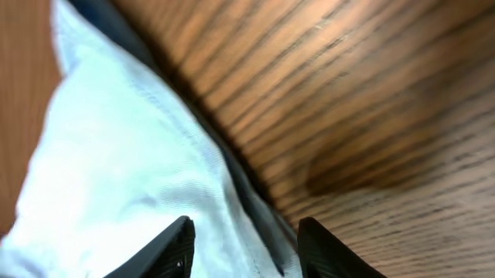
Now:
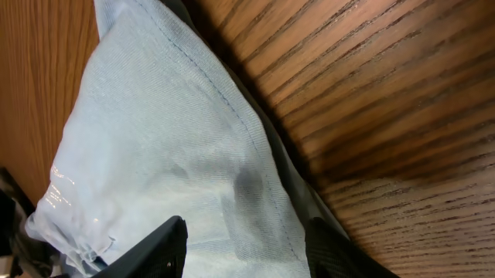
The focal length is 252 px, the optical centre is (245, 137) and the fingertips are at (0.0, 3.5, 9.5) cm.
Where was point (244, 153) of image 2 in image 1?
[208, 182]
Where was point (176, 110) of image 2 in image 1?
[143, 144]
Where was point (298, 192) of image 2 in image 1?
[262, 216]
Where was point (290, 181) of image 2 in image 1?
[253, 206]
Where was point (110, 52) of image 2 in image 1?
[74, 88]
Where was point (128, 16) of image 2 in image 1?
[89, 57]
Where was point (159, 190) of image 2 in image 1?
[132, 219]
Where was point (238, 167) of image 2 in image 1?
[204, 195]
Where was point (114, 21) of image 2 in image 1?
[76, 60]
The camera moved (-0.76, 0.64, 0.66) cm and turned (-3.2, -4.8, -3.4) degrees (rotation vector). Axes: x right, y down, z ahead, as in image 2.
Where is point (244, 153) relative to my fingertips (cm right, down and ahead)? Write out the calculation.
Match in image 1: (208, 182)
Lens distortion: small
Corrected for the turn = (208, 182) rotated by (3.2, 4.8, 3.4) degrees = (227, 166)
Disparity in x = 227 - 244 = -17 px
Pixels from centre = 227 - 245 = -18 px
Depth = (focal length * move right - pixels from centre * move ahead) / disparity = (252 * (-0.76) - (-18) * 0.66) / (-17) = (-191.52 - (-11.88)) / (-17) = -179.64 / (-17) = 10.6 cm
Right of the camera = (x - centre x) * depth / focal length = (244 - 245) * 10.6 / 252 = 0.0 cm
Down from the camera = (y - centre y) * depth / focal length = (153 - 137) * 10.6 / 252 = 0.7 cm
From the fingertips = (right, down, depth) - fingertips = (0.0, 0.7, 10.6) - (0.0, 3.5, 9.5) = (0.0, -2.8, 1.1) cm
Would the fingertips close on that exact spot? no
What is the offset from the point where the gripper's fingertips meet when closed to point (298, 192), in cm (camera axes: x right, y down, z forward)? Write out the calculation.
Match in image 1: (262, 216)
Lens distortion: small
Corrected for the turn = (262, 216) rotated by (3.2, 4.8, 3.4) degrees = (279, 203)
Disparity in x = 279 - 298 = -19 px
Pixels from centre = 279 - 245 = 34 px
Depth = (focal length * move right - pixels from centre * move ahead) / disparity = (252 * (-0.76) - 34 * 0.66) / (-19) = (-191.52 - 22.44) / (-19) = -213.96 / (-19) = 11.3 cm
Right of the camera = (x - centre x) * depth / focal length = (298 - 245) * 11.3 / 252 = 2.4 cm
Down from the camera = (y - centre y) * depth / focal length = (192 - 137) * 11.3 / 252 = 2.5 cm
From the fingertips = (right, down, depth) - fingertips = (2.4, 2.5, 11.3) - (0.0, 3.5, 9.5) = (2.4, -1.0, 1.8) cm
Would the fingertips close on that exact spot? no
